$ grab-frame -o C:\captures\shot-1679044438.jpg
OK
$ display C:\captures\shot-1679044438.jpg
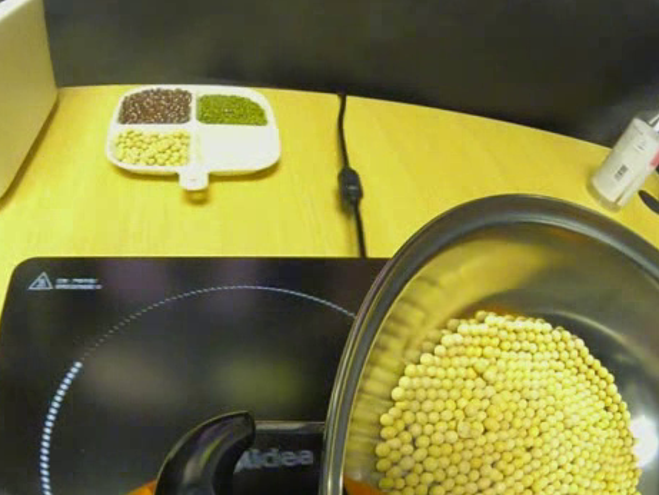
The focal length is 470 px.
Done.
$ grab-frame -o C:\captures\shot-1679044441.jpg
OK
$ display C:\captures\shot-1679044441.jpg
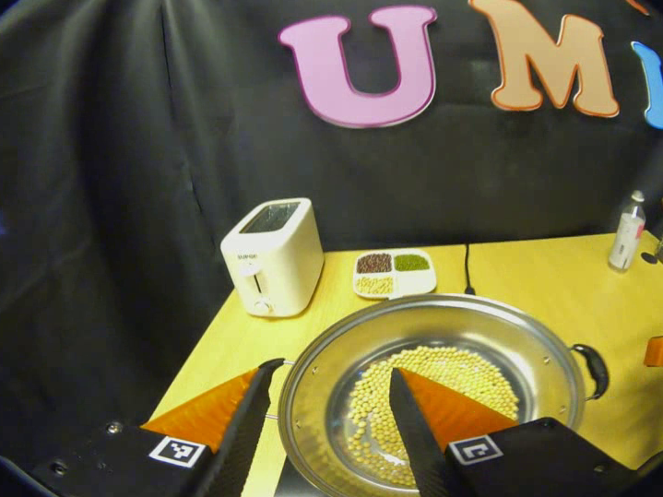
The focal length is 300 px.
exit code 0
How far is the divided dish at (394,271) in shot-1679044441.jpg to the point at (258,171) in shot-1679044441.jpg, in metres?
0.360 m.
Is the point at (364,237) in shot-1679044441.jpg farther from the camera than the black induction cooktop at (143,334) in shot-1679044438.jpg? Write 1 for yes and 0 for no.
1
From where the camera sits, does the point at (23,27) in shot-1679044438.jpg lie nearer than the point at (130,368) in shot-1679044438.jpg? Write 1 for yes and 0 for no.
0
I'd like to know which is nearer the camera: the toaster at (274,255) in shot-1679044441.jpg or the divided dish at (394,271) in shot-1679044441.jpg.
The toaster.
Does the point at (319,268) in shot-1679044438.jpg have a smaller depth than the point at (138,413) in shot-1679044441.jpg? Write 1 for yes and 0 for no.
1
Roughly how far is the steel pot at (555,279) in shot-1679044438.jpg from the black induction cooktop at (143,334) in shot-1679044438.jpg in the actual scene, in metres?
0.201 m.
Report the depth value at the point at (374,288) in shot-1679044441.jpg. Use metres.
0.501 m.
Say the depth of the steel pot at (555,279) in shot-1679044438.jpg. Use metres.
0.208 m.
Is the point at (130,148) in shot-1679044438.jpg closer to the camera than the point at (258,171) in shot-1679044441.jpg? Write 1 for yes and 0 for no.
1
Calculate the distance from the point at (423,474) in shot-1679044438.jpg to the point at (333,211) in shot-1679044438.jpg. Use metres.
0.247 m.
